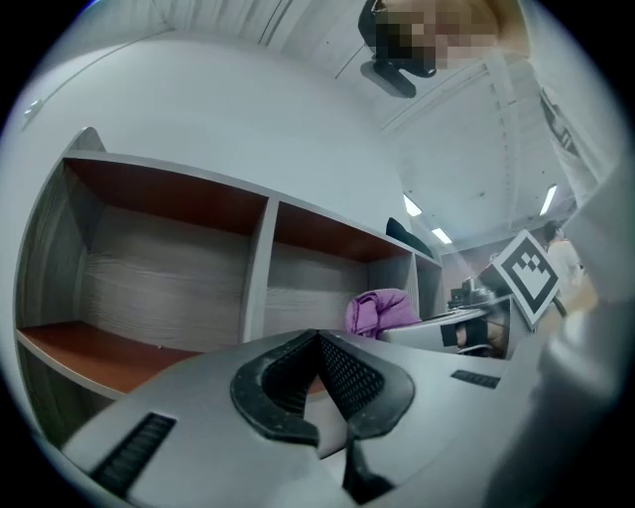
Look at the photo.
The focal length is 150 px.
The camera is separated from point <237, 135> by 281 millimeters.
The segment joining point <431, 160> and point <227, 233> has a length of 2358 millimeters.
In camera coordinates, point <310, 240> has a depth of 270 millimeters.
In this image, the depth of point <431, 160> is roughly 1458 millimeters.
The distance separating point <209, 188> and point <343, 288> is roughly 315 millimeters.
